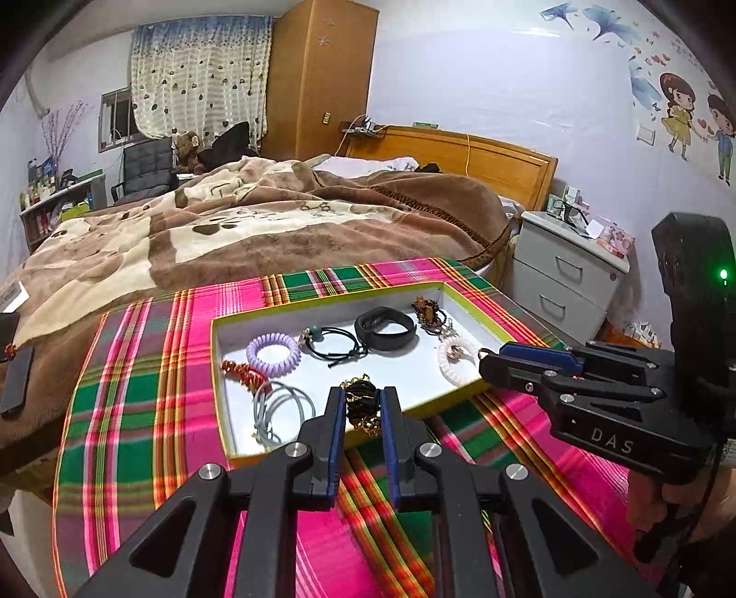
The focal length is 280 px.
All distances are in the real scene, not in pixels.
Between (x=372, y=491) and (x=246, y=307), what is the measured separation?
0.25 metres

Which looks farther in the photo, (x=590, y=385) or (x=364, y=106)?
(x=364, y=106)

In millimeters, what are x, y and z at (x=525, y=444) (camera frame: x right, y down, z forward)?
(141, 107, 202)

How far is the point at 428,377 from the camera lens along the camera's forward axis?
0.26m

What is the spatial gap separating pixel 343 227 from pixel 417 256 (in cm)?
23.0

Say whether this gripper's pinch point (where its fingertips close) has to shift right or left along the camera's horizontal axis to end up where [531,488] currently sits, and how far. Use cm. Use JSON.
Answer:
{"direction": "right", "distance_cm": 4.3}

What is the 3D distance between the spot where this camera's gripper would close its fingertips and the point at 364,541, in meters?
0.10

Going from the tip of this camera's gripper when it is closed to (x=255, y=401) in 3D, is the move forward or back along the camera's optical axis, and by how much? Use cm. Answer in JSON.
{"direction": "forward", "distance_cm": 6.5}

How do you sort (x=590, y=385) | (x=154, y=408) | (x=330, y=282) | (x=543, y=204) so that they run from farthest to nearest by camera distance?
(x=543, y=204), (x=330, y=282), (x=154, y=408), (x=590, y=385)

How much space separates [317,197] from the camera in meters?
1.02

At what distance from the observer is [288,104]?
1546 mm

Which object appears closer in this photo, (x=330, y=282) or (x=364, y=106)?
(x=330, y=282)

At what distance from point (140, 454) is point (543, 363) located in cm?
29.6

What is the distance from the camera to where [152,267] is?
19.06 inches

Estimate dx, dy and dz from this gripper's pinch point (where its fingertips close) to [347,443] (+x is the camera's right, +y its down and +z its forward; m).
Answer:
(-0.012, 0.050, 0.054)

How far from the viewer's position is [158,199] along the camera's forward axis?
0.85m

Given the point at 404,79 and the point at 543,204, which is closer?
the point at 543,204

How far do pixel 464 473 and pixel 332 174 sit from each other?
150.0 cm

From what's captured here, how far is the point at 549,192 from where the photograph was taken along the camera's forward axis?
983 millimetres

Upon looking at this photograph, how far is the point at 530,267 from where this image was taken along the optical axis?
81.5cm

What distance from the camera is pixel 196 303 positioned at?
315 mm

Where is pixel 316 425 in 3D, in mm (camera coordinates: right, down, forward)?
(-16, 34, 88)

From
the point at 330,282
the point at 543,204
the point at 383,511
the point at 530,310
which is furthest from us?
the point at 543,204

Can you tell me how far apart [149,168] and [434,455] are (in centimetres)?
255.5

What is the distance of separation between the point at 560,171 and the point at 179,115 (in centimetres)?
266.5

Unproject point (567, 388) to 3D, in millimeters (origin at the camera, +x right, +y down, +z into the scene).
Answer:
(95, 31, 105)

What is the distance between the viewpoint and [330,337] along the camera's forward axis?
0.951 ft
